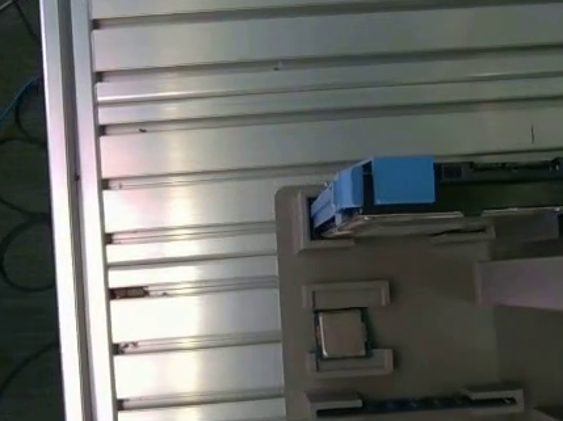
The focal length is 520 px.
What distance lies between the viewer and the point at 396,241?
1.223 feet

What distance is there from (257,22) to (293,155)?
0.103m

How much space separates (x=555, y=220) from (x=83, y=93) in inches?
13.33

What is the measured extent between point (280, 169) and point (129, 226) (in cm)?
11.7

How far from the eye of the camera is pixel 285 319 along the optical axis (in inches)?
14.31

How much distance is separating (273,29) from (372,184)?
216mm

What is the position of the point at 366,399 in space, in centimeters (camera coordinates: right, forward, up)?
(6.0, 35.8, -13.3)

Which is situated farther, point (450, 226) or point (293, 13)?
point (293, 13)

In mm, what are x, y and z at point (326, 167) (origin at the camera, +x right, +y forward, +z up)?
(32, 386, 31)

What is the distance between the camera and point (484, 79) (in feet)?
1.318

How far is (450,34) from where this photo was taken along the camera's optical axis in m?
0.404

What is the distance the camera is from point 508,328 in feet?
1.225

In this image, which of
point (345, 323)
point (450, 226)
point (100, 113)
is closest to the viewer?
point (450, 226)

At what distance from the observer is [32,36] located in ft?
4.049

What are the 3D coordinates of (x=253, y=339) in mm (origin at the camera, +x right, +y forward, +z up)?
(-20, 367, -92)

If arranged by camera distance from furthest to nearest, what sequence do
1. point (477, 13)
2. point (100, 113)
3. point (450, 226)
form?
1. point (477, 13)
2. point (100, 113)
3. point (450, 226)

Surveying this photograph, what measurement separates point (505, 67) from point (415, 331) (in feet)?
0.687

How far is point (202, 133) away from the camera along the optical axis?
38.4 cm

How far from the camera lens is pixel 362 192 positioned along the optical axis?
0.219 m

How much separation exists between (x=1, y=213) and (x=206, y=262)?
100.7 cm

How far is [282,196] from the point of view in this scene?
1.228 ft

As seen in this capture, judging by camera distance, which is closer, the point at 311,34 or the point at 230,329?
the point at 230,329

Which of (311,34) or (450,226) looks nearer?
(450,226)
